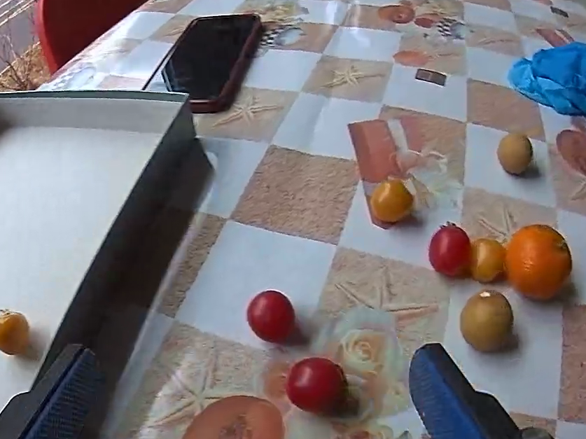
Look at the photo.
What's the red tomato's width in cm?
approximately 2.5 cm
Tell which is farther away: the red tomato or the black phone.
the black phone
Looking at this photo, is the brown fruit @ (486,320) or the blue glove farther from where the picture was taken?
the blue glove
